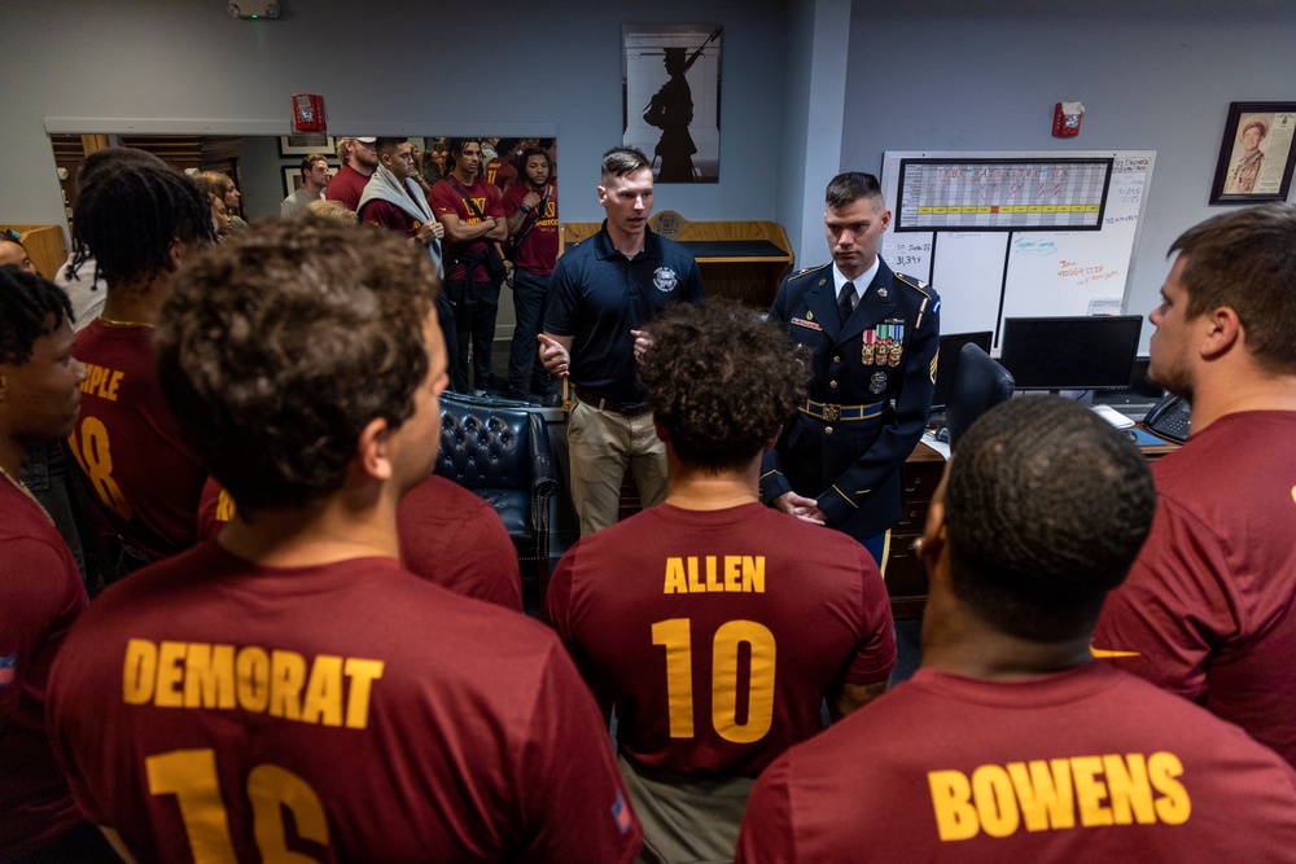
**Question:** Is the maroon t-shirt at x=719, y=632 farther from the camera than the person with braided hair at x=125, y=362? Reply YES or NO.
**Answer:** NO

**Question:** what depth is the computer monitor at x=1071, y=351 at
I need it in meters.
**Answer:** 3.712 meters

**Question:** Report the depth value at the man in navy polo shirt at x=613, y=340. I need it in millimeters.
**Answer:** 3149 millimeters

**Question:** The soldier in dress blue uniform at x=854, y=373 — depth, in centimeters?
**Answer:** 274.3 centimeters

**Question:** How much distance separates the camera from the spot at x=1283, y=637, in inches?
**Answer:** 59.0 inches

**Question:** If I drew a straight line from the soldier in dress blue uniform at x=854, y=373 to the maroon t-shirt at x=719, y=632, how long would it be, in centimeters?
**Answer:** 135.7 centimeters

